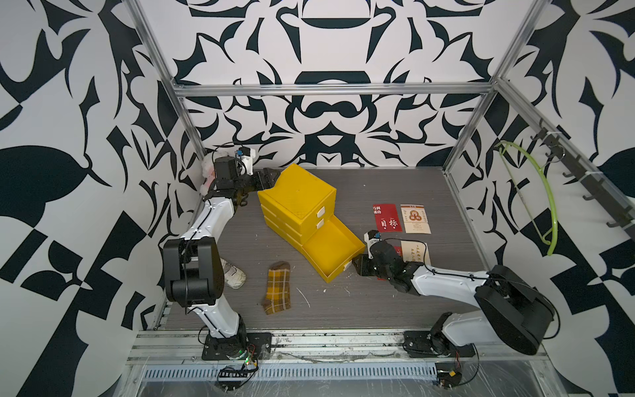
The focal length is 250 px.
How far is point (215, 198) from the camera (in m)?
0.648
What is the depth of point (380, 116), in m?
1.059
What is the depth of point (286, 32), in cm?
80.8
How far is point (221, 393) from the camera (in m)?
0.682
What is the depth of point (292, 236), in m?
0.903
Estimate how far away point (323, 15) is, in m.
0.774
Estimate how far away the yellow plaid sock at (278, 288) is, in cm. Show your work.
Actual size ≈ 8.4 cm
Endpoints: (266, 288), (291, 287)
Apparent size = √((291 − 266)² + (288 − 287)²) = 25 px
Depth = focal length × actual size / apparent size = 250 × 8.4 / 25 = 84.0 cm
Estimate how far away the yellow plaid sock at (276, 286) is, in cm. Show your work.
Actual size ≈ 16.9 cm
Endpoints: (275, 261), (277, 311)
Apparent size = √((277 − 275)² + (311 − 261)²) = 50 px
Depth = focal length × actual size / apparent size = 250 × 16.9 / 50 = 84.5 cm
